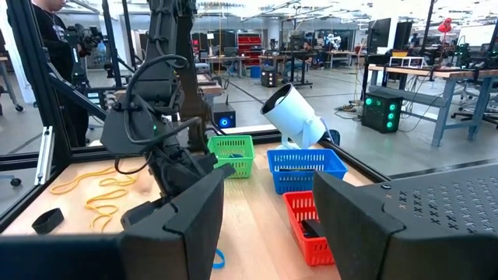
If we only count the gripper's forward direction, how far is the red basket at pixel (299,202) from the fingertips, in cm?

Around 26.1 cm forward.

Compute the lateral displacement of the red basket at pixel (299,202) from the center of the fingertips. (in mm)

Looks like 75 mm to the right.

